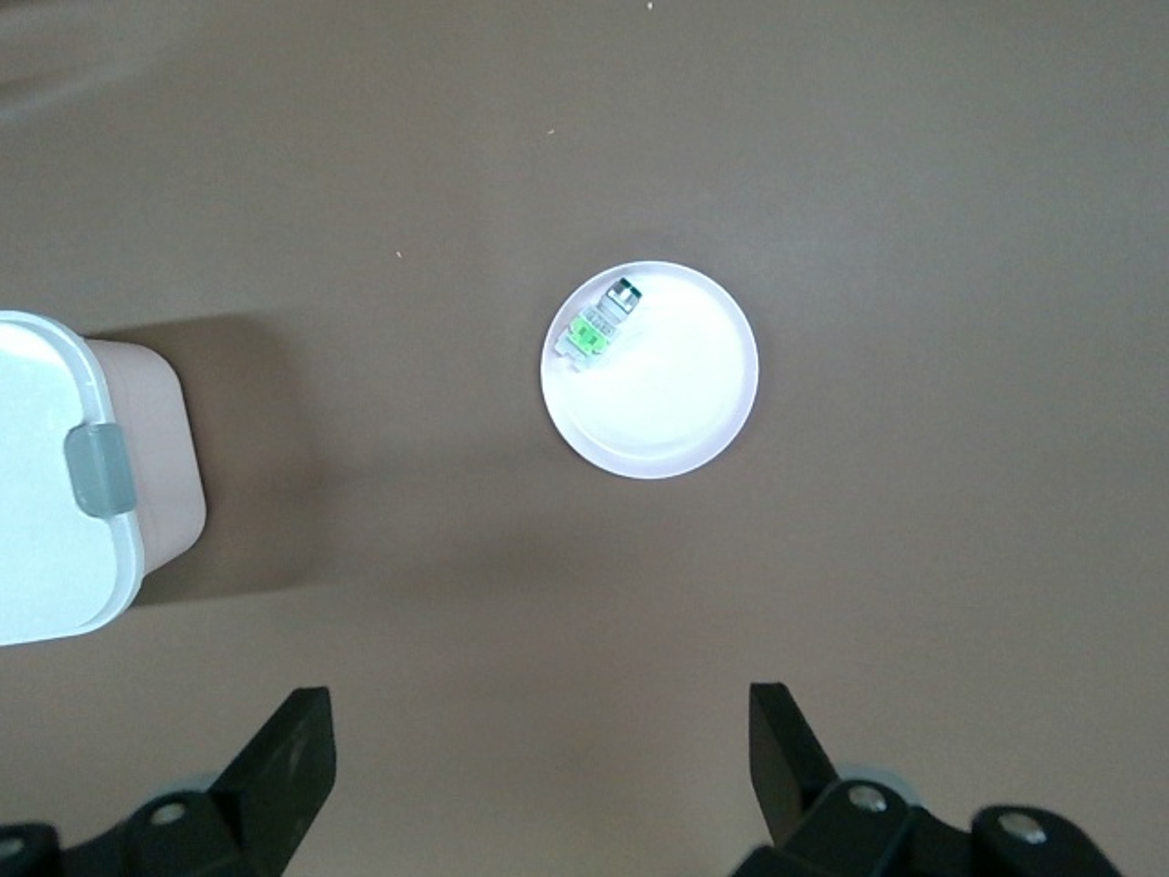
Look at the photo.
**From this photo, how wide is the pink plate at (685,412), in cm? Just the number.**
18.6

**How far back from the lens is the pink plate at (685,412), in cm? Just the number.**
61.4

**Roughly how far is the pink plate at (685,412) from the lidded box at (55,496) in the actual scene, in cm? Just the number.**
48.0

